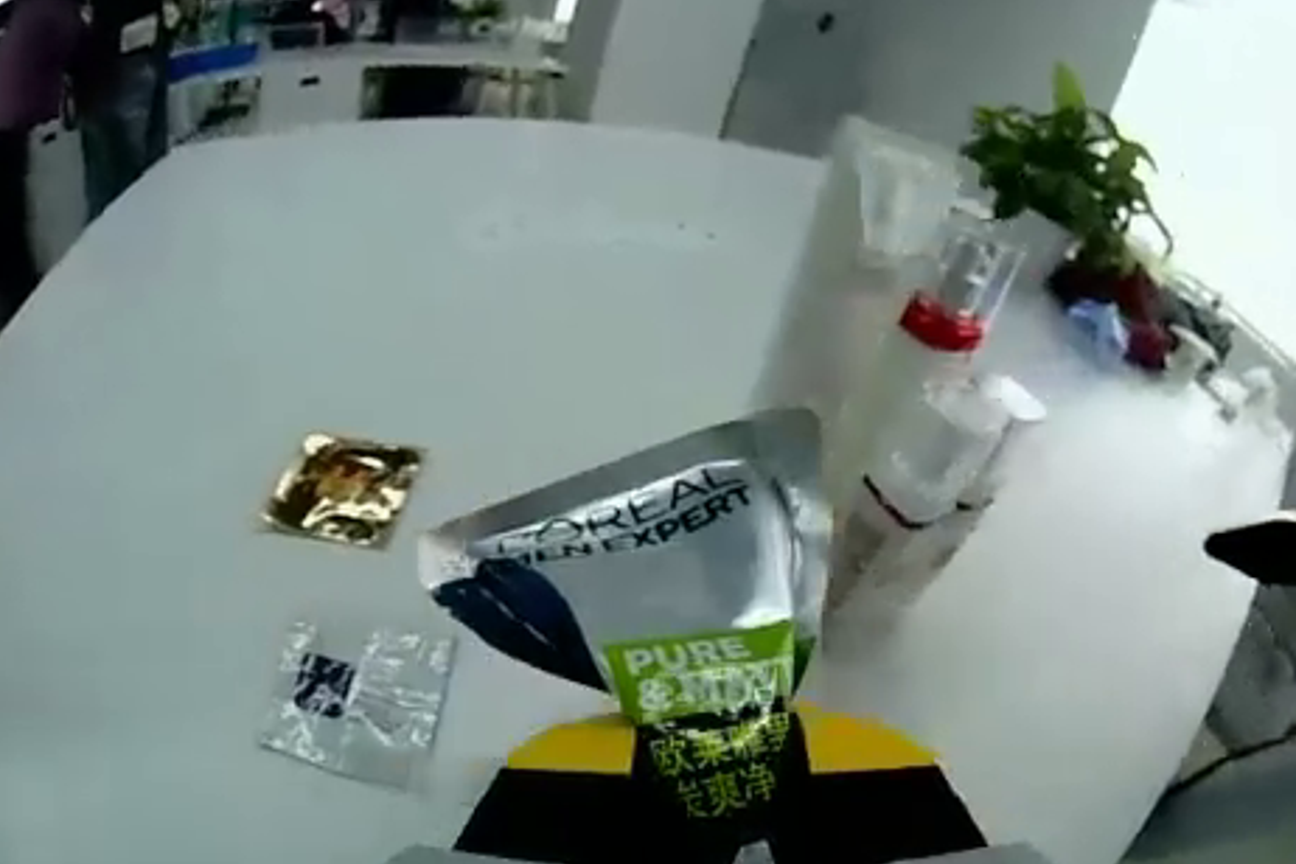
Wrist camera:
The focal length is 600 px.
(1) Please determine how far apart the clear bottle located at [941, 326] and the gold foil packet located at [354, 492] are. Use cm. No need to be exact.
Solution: 25
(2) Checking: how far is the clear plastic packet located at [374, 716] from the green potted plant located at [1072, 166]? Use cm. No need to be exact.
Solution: 106
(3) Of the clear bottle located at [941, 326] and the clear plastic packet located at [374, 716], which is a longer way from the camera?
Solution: clear bottle
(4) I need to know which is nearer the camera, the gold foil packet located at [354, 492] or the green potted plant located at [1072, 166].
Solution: gold foil packet
